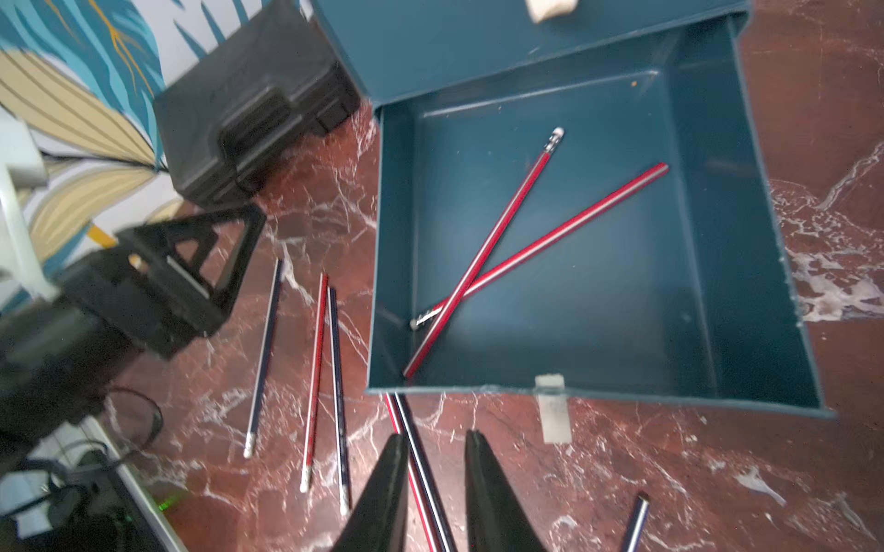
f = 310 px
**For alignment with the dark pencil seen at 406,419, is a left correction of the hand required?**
Yes.

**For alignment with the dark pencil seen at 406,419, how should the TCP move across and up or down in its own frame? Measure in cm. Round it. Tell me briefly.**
The gripper should go 3 centimetres left and 14 centimetres down.

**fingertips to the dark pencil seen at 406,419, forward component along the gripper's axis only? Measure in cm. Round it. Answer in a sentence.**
Along where the gripper points, the separation between its tips and the dark pencil seen at 406,419 is 12 centimetres.

